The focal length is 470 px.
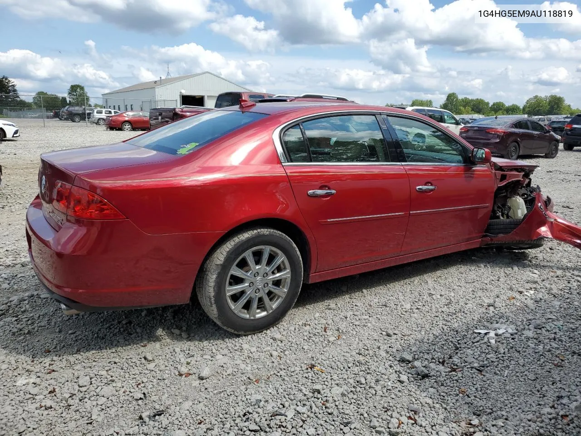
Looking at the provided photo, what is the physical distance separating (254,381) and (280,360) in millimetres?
288

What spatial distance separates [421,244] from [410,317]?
30.1 inches

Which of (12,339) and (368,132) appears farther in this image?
(368,132)

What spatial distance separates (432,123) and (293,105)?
4.64 feet

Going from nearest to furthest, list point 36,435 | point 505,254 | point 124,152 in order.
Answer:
point 36,435, point 124,152, point 505,254

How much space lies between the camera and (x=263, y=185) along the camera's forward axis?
10.5 ft

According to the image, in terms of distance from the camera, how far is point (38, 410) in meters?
2.55

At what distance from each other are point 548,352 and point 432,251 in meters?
1.35

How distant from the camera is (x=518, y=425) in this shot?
250 cm

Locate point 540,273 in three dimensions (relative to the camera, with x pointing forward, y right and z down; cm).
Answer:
(474, 251, 55)

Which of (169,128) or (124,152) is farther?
(169,128)

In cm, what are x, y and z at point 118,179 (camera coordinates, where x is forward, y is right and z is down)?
(279, -102, -23)

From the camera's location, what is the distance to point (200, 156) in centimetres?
310

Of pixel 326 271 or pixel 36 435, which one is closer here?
pixel 36 435

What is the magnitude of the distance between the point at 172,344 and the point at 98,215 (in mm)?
1074

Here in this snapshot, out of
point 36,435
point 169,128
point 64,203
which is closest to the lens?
point 36,435

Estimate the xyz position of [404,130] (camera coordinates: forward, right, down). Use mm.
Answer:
(4176, 1009, -772)

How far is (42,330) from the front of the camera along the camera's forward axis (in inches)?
132

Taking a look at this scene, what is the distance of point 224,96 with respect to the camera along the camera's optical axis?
674 inches

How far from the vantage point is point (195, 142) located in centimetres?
338

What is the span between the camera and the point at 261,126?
3396 millimetres

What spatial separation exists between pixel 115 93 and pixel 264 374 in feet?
274

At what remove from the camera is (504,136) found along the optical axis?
48.3ft
